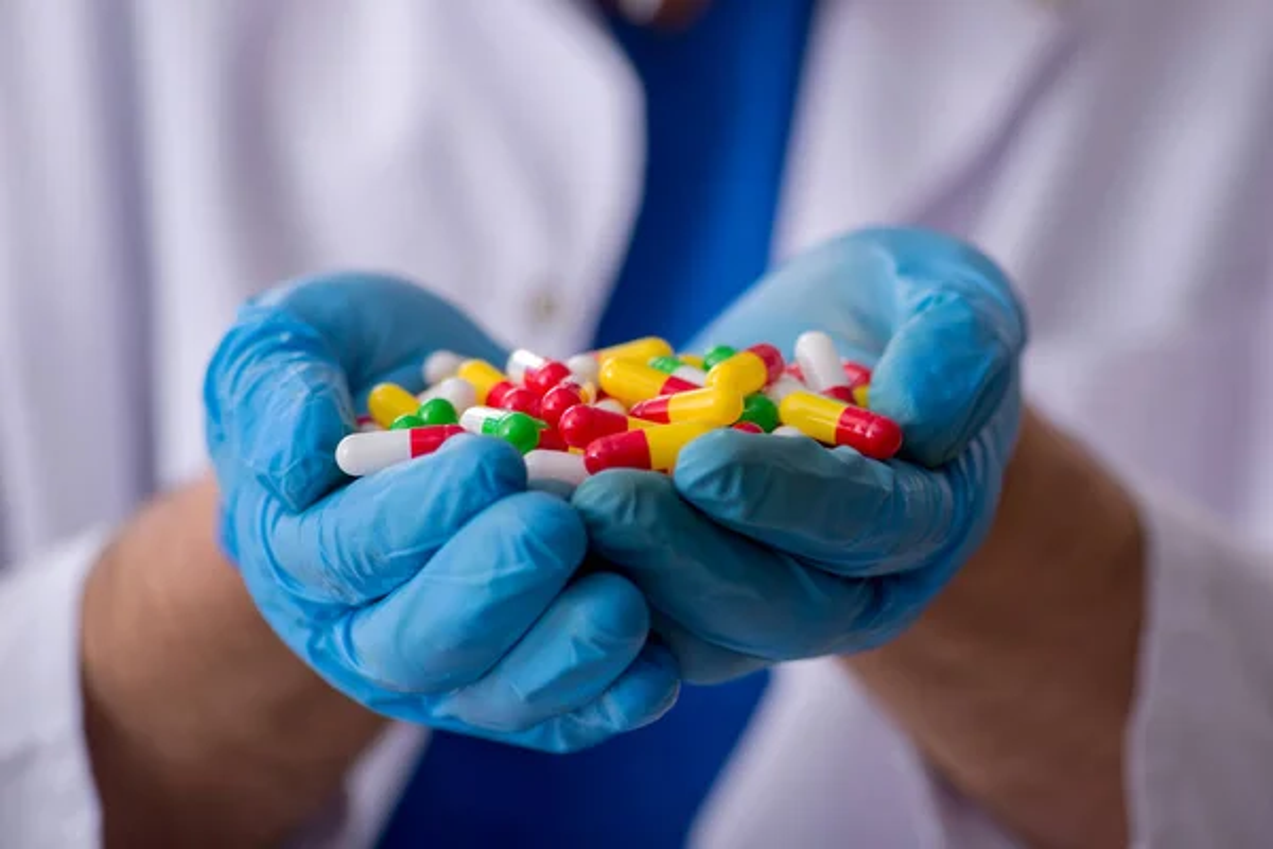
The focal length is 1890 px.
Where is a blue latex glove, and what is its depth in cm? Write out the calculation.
Location: (414, 535)
Endpoints: (236, 323), (597, 739)
Size in pixels = sqrt((597 - 236)**2 + (739 - 323)**2) = 551 px
Actual size ~ 8.1 cm
Depth = focal length * actual size / size in pixels = 1890 * 8.1 / 551 = 27.8 cm
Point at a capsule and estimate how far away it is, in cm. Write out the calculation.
Location: (643, 448)
Endpoints: (584, 461), (713, 429)
Size in pixels = sqrt((713 - 584)**2 + (461 - 429)**2) = 133 px
Actual size ~ 2.0 cm
Depth = focal length * actual size / size in pixels = 1890 * 2.0 / 133 = 28.4 cm
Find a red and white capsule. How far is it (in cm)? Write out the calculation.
Location: (389, 448)
Endpoints: (336, 461), (463, 429)
Size in pixels = sqrt((463 - 336)**2 + (461 - 429)**2) = 131 px
Actual size ~ 2.0 cm
Depth = focal length * actual size / size in pixels = 1890 * 2.0 / 131 = 28.9 cm
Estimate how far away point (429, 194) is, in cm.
45.3
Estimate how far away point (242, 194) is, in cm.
44.9
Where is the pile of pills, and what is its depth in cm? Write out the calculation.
Location: (620, 408)
Endpoints: (361, 421), (866, 395)
Size in pixels = sqrt((866 - 361)**2 + (421 - 395)**2) = 506 px
Actual size ~ 8.3 cm
Depth = focal length * actual size / size in pixels = 1890 * 8.3 / 506 = 31.0 cm
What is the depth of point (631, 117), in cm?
44.5
